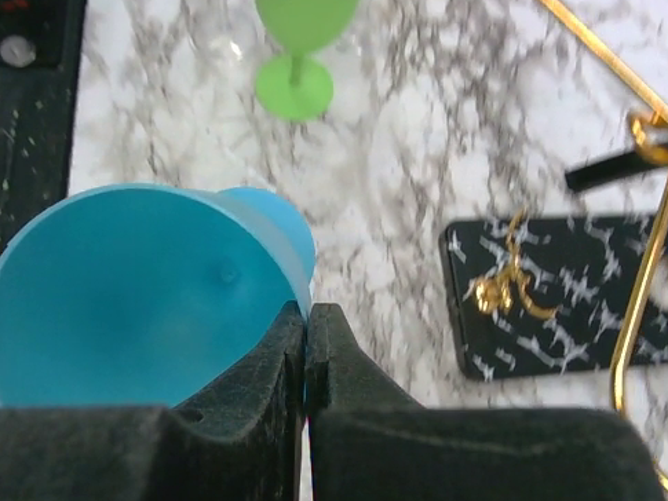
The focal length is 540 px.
> Which lies at the greater depth: the spot at pixel (200, 357) or the spot at pixel (72, 103)?
spot at pixel (72, 103)
> Assess if the spot at pixel (188, 101) is at a larger distance from the camera than the spot at pixel (227, 230).
yes
> Now find how far the spot at pixel (200, 357) is from the spot at pixel (245, 293). Measure in mm.
26
> The spot at pixel (259, 103) closer than the spot at pixel (245, 293)?
no
> What's the z-distance of the spot at pixel (474, 347) from the camera? Measure in mm.
439
> How far apart, point to point, are the spot at pixel (188, 101) and the spot at pixel (72, 103)? Measure in mm.
101
